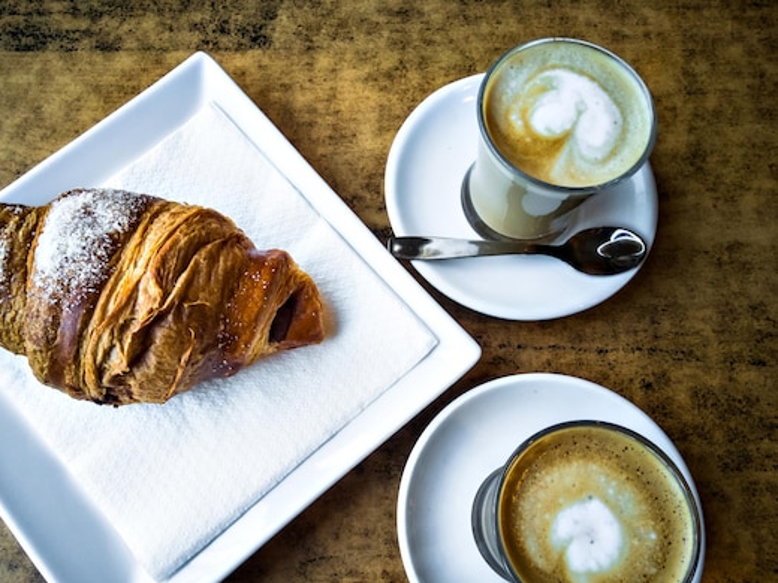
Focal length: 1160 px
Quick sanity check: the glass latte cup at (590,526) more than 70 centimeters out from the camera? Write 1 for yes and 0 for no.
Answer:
0
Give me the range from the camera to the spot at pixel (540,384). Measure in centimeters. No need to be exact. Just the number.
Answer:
51
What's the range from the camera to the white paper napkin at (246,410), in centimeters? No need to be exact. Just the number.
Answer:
52
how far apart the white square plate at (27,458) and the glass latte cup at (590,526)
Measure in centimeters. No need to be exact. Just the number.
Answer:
25
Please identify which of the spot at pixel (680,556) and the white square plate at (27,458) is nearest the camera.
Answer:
spot at pixel (680,556)
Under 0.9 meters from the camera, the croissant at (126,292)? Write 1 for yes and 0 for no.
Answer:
1
